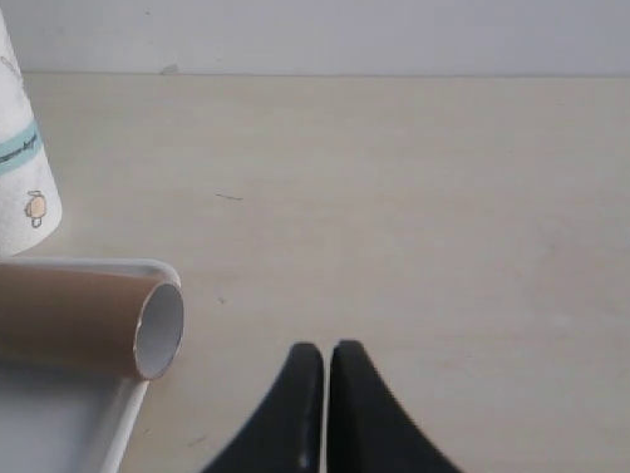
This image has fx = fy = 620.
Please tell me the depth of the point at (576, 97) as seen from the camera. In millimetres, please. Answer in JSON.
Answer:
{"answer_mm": 599}
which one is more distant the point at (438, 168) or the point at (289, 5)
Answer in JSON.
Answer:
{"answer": "point at (289, 5)"}
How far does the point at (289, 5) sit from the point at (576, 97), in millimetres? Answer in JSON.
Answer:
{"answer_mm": 297}
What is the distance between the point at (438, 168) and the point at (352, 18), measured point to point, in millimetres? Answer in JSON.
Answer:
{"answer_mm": 207}
